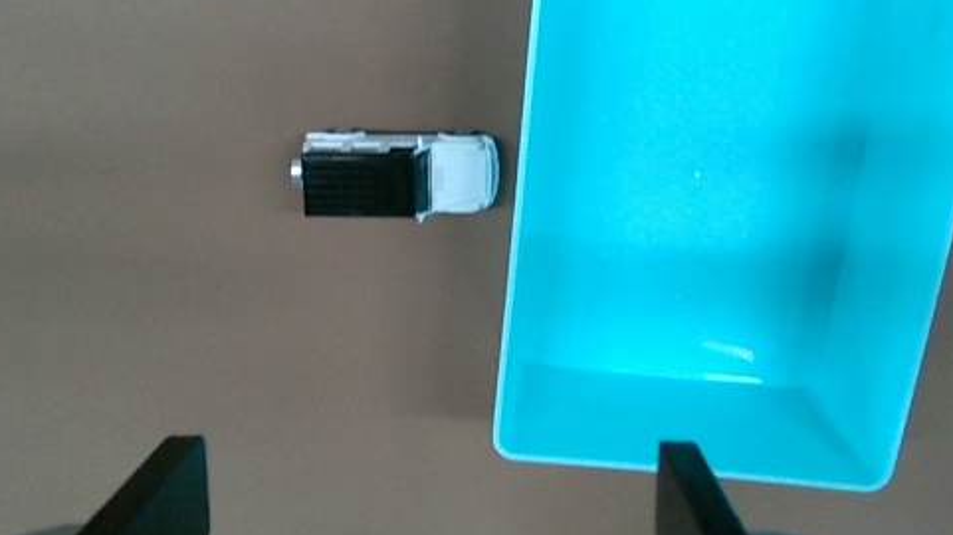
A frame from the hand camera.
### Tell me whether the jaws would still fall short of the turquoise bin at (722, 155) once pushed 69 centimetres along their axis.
no

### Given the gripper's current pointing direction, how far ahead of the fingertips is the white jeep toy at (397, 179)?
approx. 282 millimetres

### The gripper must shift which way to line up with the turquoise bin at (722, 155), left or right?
right

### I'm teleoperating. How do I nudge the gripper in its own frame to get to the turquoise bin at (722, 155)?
159 millimetres right, 36 millimetres up, 321 millimetres forward

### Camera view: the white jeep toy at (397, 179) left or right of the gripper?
left

